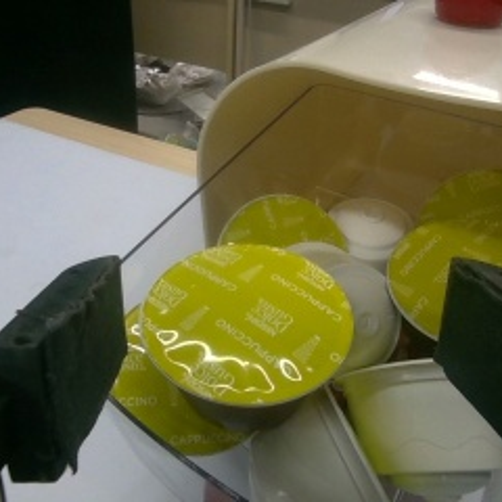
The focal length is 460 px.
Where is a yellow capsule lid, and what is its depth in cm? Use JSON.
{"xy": [247, 321], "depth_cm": 11.2}
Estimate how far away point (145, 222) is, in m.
0.416
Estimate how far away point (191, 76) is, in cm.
207.2
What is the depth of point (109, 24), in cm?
113.4
